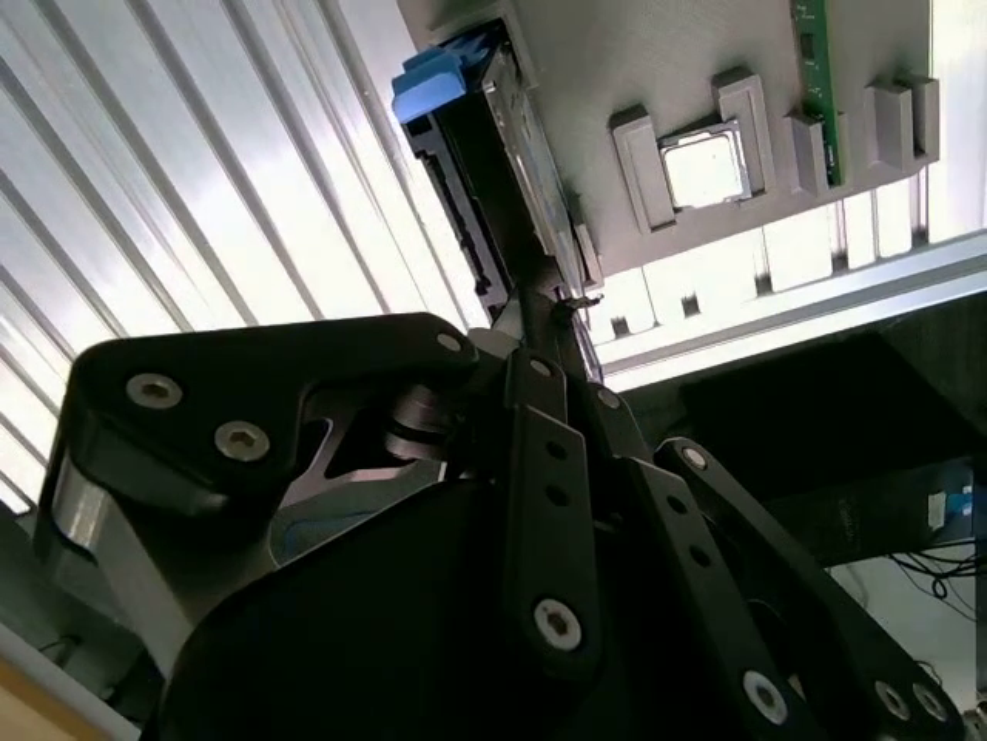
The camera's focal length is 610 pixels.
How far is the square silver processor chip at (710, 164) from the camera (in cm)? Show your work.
True size ≈ 3.4 cm
Edge pixels: (667, 173), (743, 158)
Size in pixels = √((743 − 667)² + (173 − 158)²) = 77 px
Depth = focal length × true size ÷ size in pixels = 610 × 3.4 ÷ 77 = 26.9 cm
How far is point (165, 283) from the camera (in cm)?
34.1
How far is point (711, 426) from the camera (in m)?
1.241
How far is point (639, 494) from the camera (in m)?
0.093
